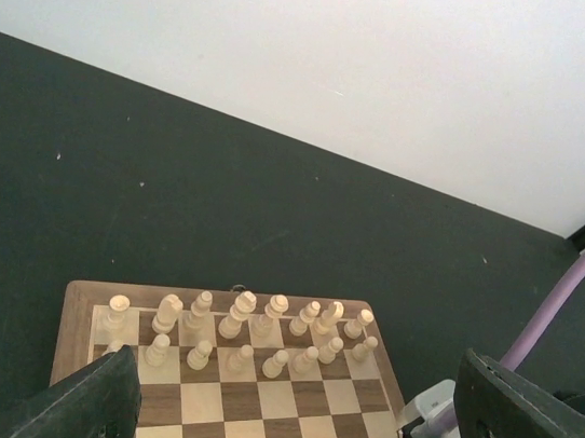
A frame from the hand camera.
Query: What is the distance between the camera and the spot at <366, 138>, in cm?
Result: I'd estimate 69.6 cm.
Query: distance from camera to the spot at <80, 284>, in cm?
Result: That's 32.8 cm.
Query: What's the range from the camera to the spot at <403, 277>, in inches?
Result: 21.4 in.
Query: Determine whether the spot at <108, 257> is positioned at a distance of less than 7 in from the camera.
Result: Nope.
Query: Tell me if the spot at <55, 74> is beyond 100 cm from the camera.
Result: Nope.
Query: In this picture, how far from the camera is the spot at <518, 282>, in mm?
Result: That's 661 mm.
